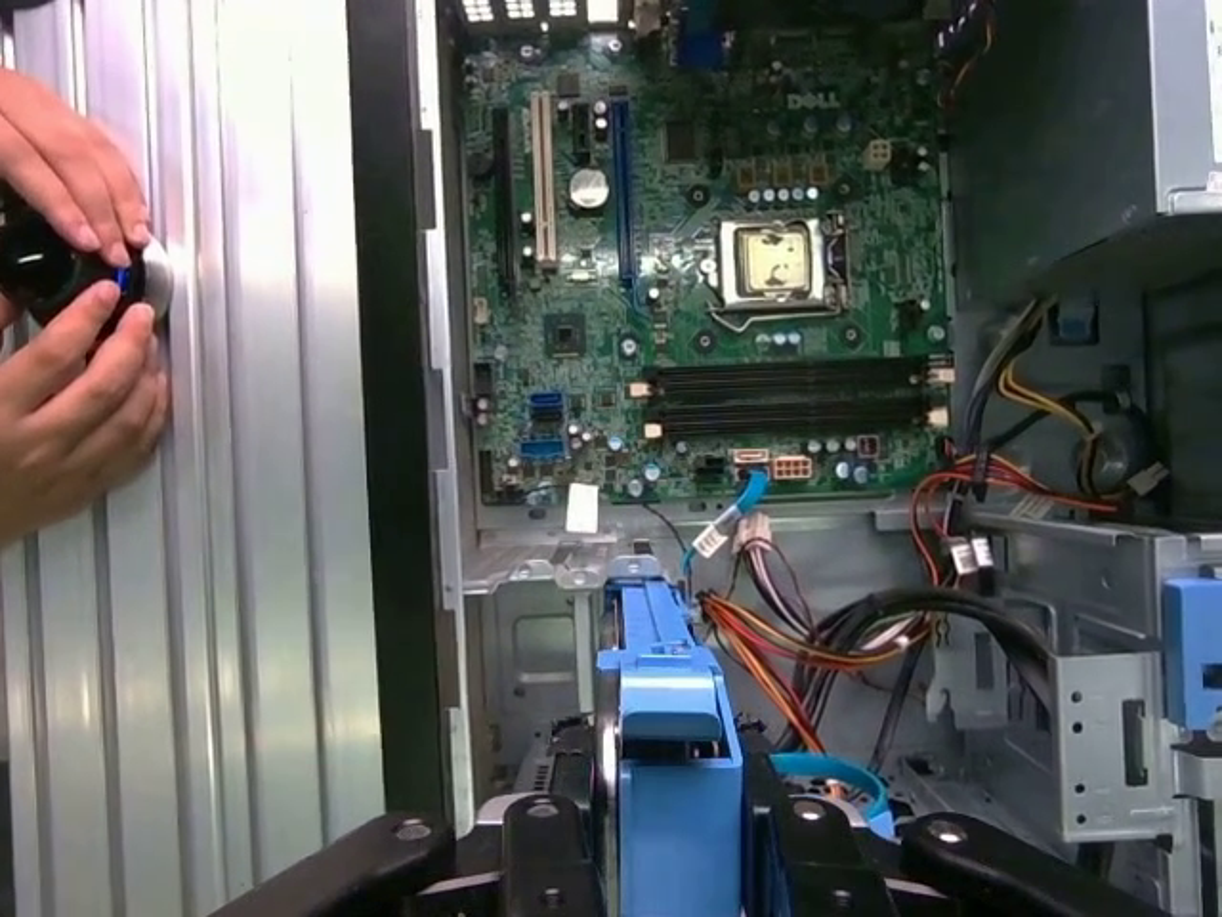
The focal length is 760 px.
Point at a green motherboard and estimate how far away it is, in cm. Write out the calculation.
Position in the image: (707, 262)
Edges: (470, 276), (941, 257)
Apparent size = √((941 − 470)² + (276 − 257)²) = 471 px
Physical size ≈ 24.5 cm
Depth = focal length × physical size / apparent size = 760 × 24.5 / 471 = 39.5 cm
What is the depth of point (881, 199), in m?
0.390
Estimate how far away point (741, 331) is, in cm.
39.1
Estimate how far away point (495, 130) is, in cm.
38.9
